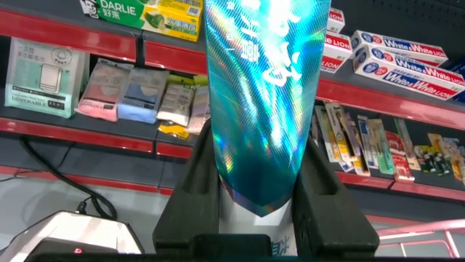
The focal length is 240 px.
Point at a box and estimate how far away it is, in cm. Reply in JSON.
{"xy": [391, 68], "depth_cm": 44.8}
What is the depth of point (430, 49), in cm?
49.8
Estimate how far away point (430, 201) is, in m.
1.314
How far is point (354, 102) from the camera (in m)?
0.477
